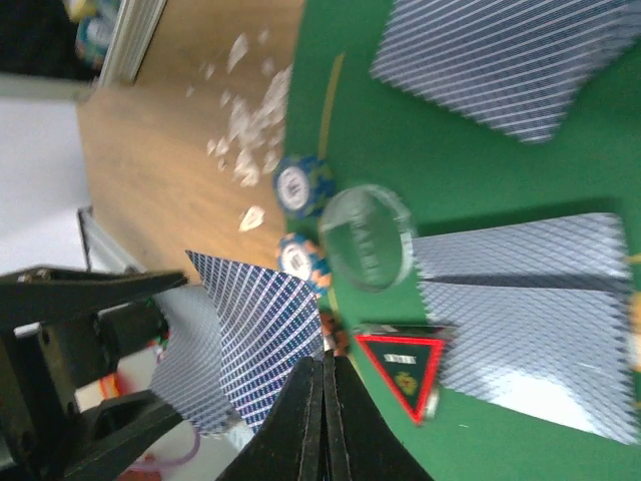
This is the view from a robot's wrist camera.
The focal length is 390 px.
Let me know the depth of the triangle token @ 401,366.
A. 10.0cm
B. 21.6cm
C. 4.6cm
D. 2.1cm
B
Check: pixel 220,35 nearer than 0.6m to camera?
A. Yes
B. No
A
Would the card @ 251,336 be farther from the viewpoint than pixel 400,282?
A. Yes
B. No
B
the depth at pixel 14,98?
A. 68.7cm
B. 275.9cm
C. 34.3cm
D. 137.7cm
C
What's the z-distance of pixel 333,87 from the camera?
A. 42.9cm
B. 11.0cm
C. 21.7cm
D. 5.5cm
C
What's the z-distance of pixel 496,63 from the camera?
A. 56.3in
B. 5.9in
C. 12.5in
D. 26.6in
B
